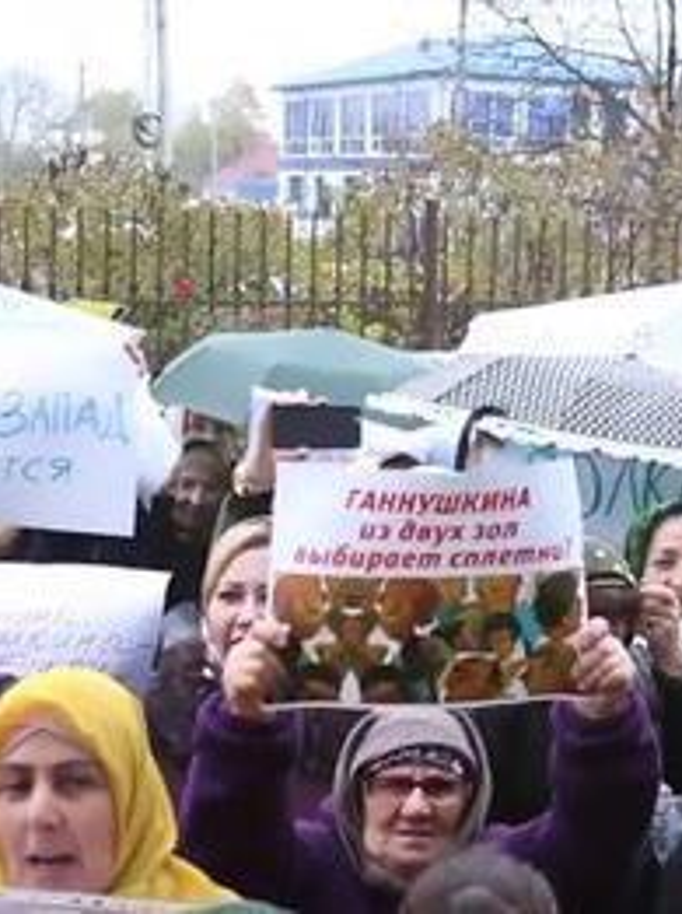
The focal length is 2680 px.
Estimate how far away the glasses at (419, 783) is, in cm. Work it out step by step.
Edges: (364, 784), (471, 790)
Actual size: about 15.9 cm
Size in the image = sqrt((471 - 364)^2 + (790 - 784)^2) = 107 px
Distance = focal length * actual size / size in the image = 2680 * 15.9 / 107 = 398.2 cm
